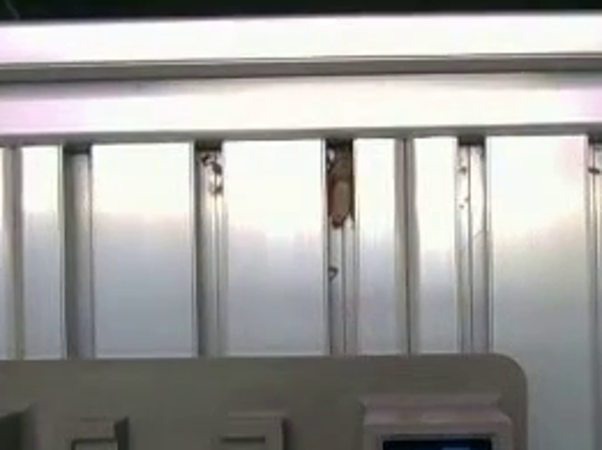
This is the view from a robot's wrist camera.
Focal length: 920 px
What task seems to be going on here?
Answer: Unclear from this photo alone
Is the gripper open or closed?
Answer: I can't tell, because no gripper fingers can be clearly made out in the photo.
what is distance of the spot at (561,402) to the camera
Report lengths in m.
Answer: 0.267 metres
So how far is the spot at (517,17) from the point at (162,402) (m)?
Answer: 0.157 metres
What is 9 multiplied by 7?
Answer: 9 multiplied by 7 is 63.
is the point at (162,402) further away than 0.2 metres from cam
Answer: yes
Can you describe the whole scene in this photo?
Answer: A shiny silver metal surface with vertical panels and grooves fills most of the view, and some of the grooves have brown marks that look like rust or dirt. A flat grey piece with a rounded corner and raised shapes runs along the bottom. The top edge of the photo is dark.
